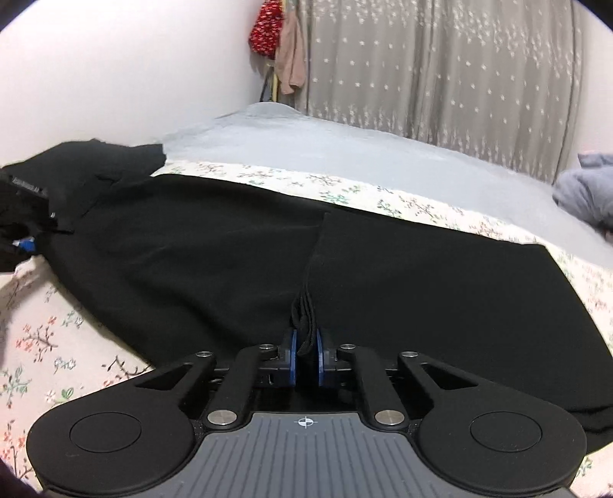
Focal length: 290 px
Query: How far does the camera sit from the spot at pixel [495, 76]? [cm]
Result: About 132.4 centimetres from the camera.
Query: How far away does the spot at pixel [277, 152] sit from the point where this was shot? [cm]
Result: About 59.4 centimetres from the camera.
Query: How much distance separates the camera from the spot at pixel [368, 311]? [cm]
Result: Depth: 18.3 centimetres.
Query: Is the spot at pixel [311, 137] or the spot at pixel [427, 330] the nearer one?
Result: Looks like the spot at pixel [427, 330].
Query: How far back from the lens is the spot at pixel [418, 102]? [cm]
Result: That's 163.1 centimetres.
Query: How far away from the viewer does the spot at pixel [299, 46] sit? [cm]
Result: 165.0 centimetres, roughly.
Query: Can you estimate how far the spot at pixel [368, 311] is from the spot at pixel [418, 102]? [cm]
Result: Looks like 198.8 centimetres.
